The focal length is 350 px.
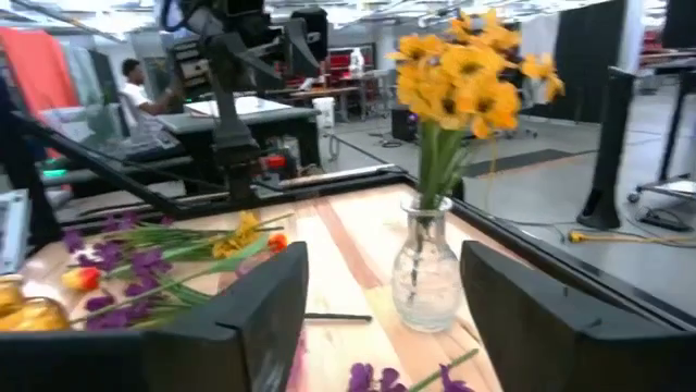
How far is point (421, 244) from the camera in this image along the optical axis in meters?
0.345

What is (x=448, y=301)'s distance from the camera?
350 mm

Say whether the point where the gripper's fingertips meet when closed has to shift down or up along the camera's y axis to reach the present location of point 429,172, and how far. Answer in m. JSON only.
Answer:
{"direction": "up", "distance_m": 0.042}

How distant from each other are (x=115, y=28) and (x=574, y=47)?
6.142 meters

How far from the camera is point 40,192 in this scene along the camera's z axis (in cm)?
64.4

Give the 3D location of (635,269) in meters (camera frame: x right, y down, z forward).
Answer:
(1.620, 0.399, 1.991)

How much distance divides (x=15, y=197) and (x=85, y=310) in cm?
33.2

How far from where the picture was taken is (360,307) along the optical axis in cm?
40.8

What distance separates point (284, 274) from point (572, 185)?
3892 millimetres

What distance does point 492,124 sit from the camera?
238mm

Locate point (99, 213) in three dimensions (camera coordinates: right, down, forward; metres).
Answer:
(-0.556, 0.032, 0.771)

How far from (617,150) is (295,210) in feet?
8.387

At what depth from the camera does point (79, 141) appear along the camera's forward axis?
3.487 feet

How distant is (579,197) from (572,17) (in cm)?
332.6

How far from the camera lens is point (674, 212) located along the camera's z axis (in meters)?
2.623

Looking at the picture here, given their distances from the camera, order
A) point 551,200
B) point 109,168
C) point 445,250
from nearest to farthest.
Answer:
point 445,250, point 109,168, point 551,200

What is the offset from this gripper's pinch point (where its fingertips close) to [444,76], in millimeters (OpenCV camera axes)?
(50, -98, 120)

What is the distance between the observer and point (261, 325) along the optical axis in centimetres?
6.5

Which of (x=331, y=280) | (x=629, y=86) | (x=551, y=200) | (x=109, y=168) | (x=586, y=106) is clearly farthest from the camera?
(x=586, y=106)

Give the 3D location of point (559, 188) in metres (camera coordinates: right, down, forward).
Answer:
(1.945, -0.098, 3.279)

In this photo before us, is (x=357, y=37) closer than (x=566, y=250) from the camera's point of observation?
No

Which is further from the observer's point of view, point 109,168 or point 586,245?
point 586,245

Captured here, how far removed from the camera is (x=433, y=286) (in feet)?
1.123

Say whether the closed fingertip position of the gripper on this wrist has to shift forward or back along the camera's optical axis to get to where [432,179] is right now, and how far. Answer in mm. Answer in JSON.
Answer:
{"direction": "forward", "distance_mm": 206}

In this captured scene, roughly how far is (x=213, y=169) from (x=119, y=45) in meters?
4.609

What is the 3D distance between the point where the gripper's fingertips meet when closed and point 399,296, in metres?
0.272

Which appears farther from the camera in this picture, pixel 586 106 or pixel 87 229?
pixel 586 106
